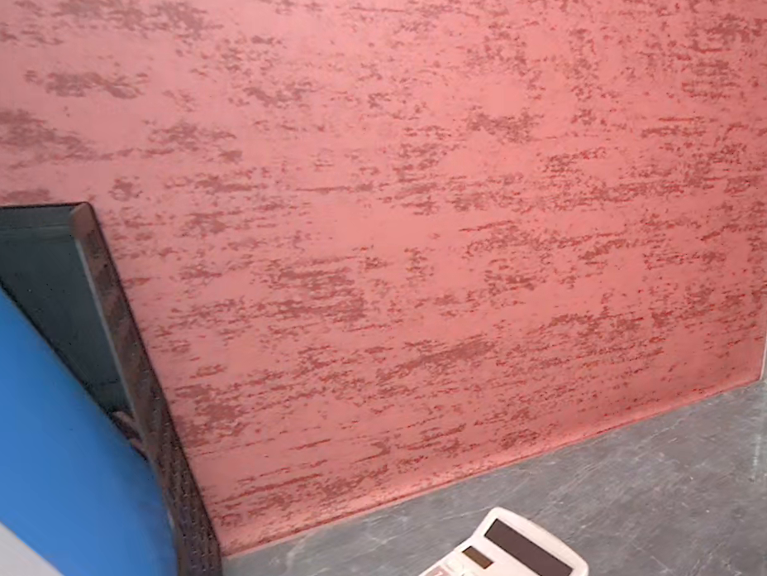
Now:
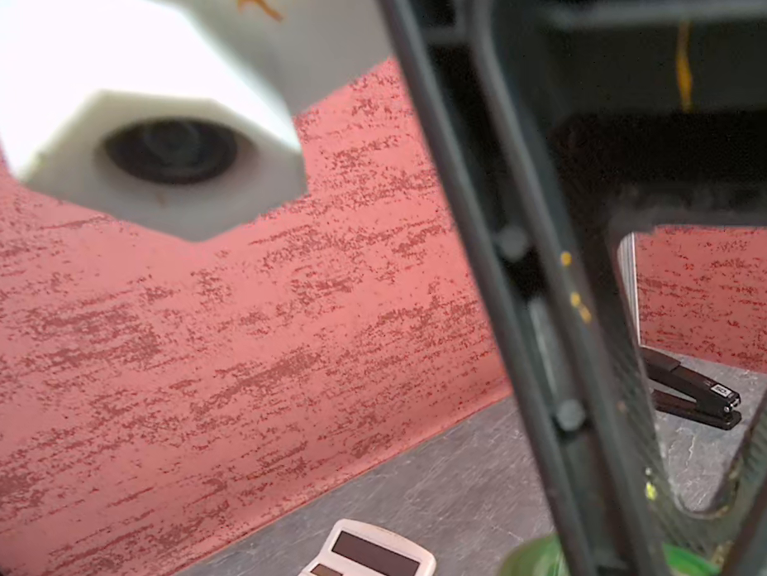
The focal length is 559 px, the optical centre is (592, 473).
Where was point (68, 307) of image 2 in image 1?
[301, 263]
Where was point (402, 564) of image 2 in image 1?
[554, 566]
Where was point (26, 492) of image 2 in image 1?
[232, 422]
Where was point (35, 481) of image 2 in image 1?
[242, 413]
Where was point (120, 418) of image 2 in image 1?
[319, 370]
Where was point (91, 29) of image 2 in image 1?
moved
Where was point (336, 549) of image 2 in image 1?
[489, 535]
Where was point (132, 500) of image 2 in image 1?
[311, 447]
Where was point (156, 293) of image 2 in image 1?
[373, 262]
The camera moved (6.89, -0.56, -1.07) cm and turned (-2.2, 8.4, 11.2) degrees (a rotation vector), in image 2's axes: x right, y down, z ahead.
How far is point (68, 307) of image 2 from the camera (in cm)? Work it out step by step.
In image 1: (301, 263)
Lens distortion: small, but non-square pixels can throw off triangulation
Depth by eye ≈ 44.4 cm
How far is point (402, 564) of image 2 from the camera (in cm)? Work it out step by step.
In image 1: (554, 566)
Lens distortion: small
With the camera's turn undone = (554, 566) rotated by (2.2, -8.4, -11.2) degrees = (488, 559)
Parallax in x = 488 - 402 = 86 px
Pixels from centre = 488 - 592 = -104 px
Depth = (focal length · move right - pixels from centre · move ahead) / parallax = (559 · 6.89 - (-104) · (-1.07)) / 86 = (3851.51 - 111.28) / 86 = 3740.23 / 86 = 43.5 cm
